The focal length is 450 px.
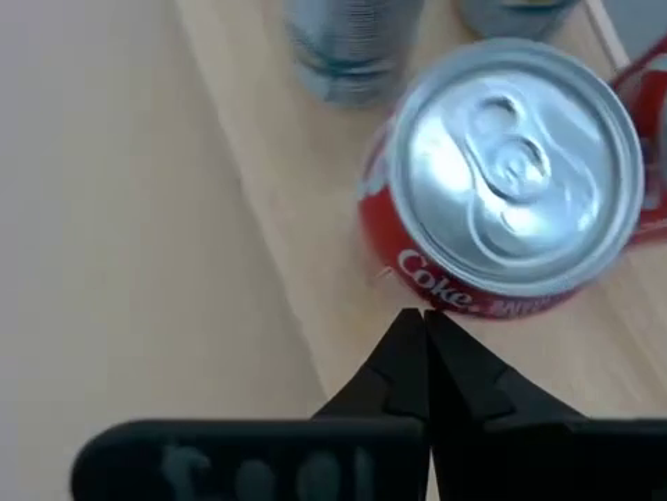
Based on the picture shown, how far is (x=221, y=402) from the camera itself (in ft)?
0.78

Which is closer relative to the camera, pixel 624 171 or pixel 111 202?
pixel 624 171

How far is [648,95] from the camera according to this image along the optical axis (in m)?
0.11

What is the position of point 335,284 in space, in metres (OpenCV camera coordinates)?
(0.001, 0.016, 0.211)

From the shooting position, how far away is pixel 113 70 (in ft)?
0.88

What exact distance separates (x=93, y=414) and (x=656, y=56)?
280mm

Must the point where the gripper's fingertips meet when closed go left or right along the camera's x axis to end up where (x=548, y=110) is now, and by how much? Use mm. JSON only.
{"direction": "right", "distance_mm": 24}

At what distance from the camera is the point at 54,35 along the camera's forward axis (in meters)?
0.27

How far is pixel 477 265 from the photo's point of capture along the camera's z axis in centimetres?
8.9

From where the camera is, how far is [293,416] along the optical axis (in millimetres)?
233

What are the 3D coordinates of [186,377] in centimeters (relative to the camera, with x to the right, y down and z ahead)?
(-7.5, 6.6, 24.0)

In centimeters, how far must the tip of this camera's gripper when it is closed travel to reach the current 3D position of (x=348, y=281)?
10.4

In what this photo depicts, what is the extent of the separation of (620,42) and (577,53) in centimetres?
3.1

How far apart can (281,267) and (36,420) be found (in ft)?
0.49

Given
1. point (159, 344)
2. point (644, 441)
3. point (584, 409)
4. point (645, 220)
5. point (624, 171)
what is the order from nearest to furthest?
point (644, 441) < point (624, 171) < point (645, 220) < point (584, 409) < point (159, 344)

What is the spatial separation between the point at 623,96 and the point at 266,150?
150 mm

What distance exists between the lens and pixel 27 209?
0.26 metres

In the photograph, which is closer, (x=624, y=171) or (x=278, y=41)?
(x=624, y=171)

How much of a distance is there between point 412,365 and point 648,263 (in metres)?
0.19

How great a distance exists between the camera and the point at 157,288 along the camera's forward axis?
0.814 feet

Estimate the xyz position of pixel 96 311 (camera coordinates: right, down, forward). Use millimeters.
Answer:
(-123, 32, 248)

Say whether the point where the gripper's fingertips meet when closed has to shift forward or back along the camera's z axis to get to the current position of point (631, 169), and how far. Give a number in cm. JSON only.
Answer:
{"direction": "back", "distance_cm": 1.8}

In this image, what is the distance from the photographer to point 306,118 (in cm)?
21.7

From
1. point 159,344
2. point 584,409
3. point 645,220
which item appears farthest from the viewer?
point 159,344

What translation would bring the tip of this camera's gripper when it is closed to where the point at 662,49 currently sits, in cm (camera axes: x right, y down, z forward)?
(6.8, -7.4, 0.6)
